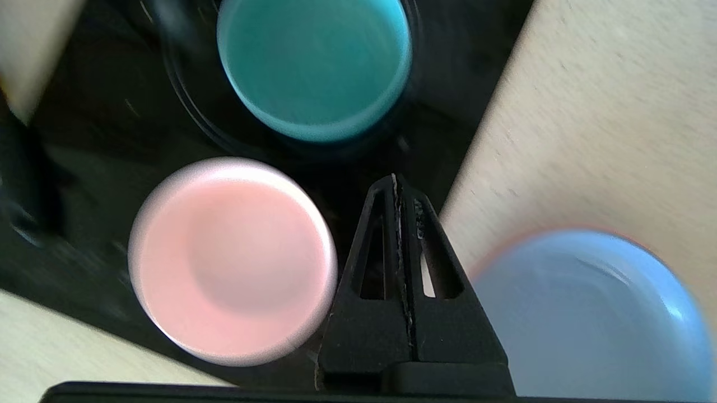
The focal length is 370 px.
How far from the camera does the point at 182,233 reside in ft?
0.808

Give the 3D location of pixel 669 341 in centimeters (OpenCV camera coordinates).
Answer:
(23.9, 10.3, 27.6)

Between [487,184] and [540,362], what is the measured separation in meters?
0.145

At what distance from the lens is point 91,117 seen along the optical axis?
0.861 feet

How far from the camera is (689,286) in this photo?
289 millimetres

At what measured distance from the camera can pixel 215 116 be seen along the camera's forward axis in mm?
269

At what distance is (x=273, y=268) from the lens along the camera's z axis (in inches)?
10.09

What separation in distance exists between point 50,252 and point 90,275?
0.032 m

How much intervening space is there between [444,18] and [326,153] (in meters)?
0.138

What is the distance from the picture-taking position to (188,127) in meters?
0.267

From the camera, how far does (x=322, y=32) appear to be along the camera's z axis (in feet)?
0.836

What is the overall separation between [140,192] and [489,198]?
261 millimetres

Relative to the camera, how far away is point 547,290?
0.928ft

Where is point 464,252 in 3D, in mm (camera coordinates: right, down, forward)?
(80, 34, 275)

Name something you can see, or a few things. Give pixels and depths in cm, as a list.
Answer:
- glossy black hob [84,140]: 25.9 cm
